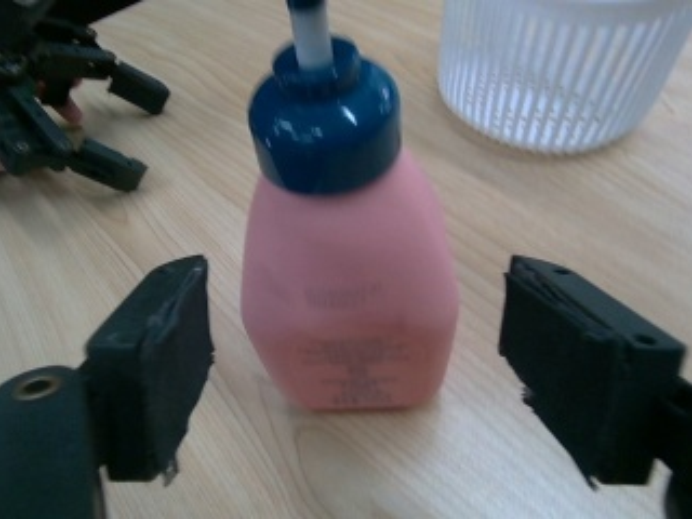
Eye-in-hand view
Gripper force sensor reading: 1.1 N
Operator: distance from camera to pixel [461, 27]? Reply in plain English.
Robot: I'd say 253 millimetres.
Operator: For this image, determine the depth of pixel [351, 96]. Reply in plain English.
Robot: 107 millimetres or so.
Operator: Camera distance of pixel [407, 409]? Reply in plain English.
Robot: I'd estimate 193 millimetres.
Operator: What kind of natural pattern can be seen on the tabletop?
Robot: Woodgrain
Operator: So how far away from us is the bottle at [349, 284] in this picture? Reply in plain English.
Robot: Roughly 129 millimetres from the viewpoint.
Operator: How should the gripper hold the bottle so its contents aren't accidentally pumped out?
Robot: Grip its body, not the pump
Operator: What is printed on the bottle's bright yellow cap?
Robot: The cap is blue, not yellow
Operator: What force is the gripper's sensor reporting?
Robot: 1.1 N
